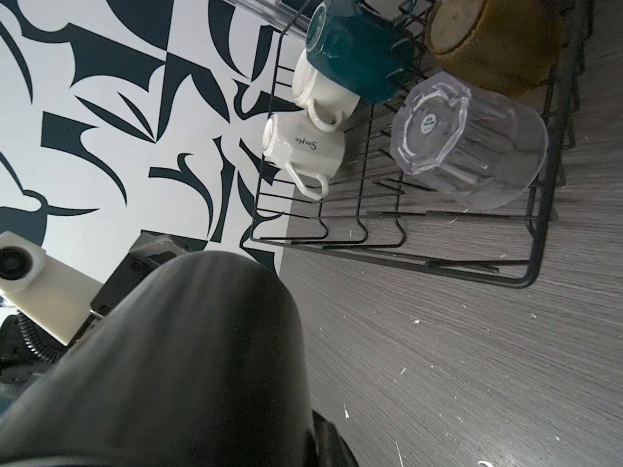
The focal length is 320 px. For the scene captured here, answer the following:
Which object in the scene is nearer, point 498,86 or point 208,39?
point 498,86

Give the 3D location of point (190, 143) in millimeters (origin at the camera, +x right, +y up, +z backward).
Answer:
(-245, 166, -652)

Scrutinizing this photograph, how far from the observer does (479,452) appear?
27.1 cm

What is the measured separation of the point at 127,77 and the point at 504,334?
69.1 centimetres

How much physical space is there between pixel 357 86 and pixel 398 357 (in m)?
0.306

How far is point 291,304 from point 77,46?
67.9 cm

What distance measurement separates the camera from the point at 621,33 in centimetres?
24.0

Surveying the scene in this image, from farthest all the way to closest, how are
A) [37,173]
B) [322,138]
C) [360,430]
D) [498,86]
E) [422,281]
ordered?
1. [37,173]
2. [322,138]
3. [360,430]
4. [422,281]
5. [498,86]

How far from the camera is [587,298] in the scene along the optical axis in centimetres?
22.6

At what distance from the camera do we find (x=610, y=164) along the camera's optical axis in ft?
0.755

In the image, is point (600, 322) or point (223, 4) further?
point (223, 4)

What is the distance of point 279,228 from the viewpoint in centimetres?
74.5

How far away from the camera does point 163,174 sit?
2.086 ft

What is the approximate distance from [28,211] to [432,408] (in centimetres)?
68.9

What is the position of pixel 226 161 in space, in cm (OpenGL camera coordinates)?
(-18.1, 13.9, -68.5)

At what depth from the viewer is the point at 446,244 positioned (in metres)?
0.335

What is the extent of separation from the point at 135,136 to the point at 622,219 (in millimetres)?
688

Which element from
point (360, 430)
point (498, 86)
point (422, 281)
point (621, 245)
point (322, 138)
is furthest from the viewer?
point (322, 138)

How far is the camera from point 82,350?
0.230 feet

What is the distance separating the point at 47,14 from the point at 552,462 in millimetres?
843

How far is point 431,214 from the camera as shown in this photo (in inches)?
13.80

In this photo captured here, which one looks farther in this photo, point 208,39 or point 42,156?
point 208,39

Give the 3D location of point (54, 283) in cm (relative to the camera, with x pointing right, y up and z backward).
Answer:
(-19.7, -3.7, -24.0)
